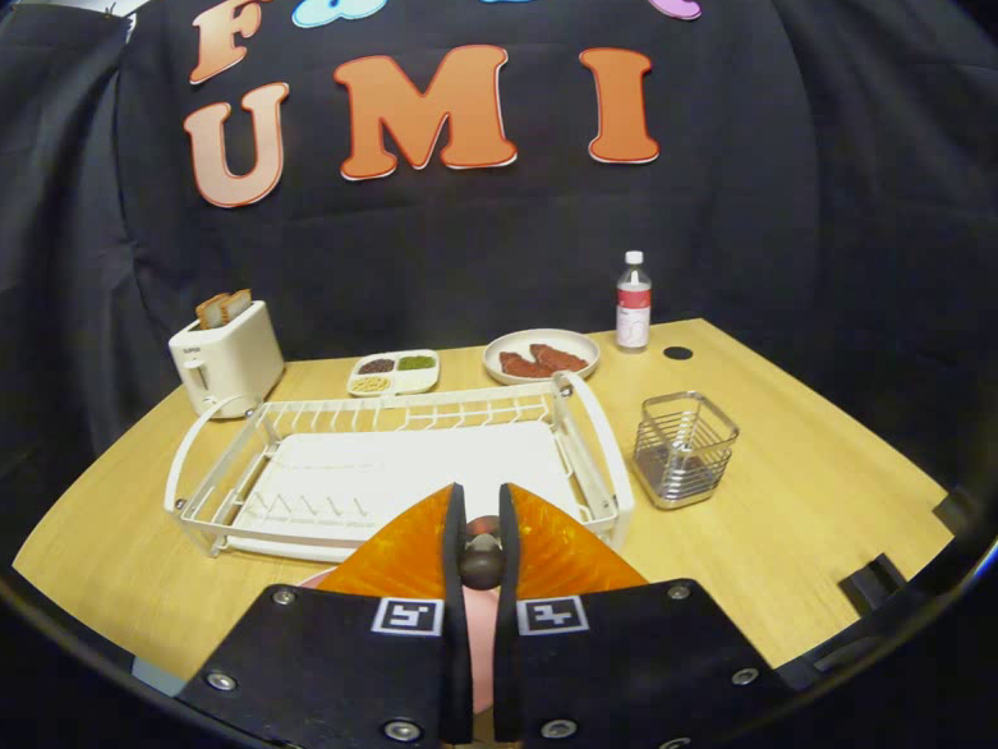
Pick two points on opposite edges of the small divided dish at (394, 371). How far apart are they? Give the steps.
True span ≈ 15.4 cm
Opposite edges: (348, 376), (439, 370)
Span in the image = √((439 - 348)² + (376 - 370)²) = 91 px
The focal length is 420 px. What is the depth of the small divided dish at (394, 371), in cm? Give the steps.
Depth = focal length × true span / span in the image = 420 × 15.4 / 91 = 71.1 cm
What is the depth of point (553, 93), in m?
0.705
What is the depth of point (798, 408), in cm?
42.3
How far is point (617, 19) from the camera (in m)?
0.637
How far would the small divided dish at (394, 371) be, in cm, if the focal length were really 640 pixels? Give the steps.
Depth = focal length × true span / span in the image = 640 × 15.4 / 91 = 108.3 cm
